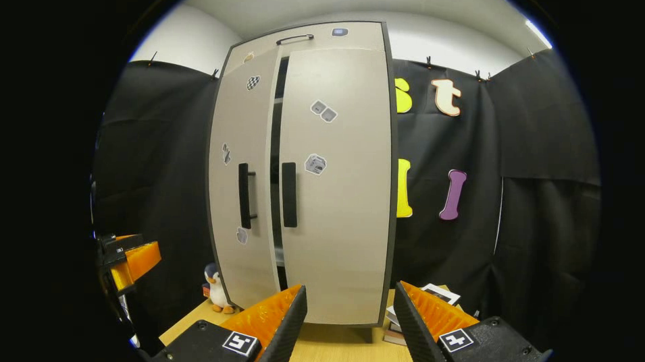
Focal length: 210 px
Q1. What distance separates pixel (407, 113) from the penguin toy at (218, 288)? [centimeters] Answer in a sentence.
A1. A string stretched from pixel (407, 113) to the penguin toy at (218, 288) would measure 122.7 cm.

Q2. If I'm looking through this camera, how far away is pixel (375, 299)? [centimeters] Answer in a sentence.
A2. Relative to the camera, pixel (375, 299) sits at a depth of 41.5 cm.

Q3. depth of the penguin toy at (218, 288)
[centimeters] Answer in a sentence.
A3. Relative to the camera, the penguin toy at (218, 288) sits at a depth of 61.7 cm.

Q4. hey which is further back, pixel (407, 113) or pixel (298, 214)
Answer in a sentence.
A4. In terms of distance to the camera, between pixel (407, 113) and pixel (298, 214) the larger belongs to pixel (407, 113).

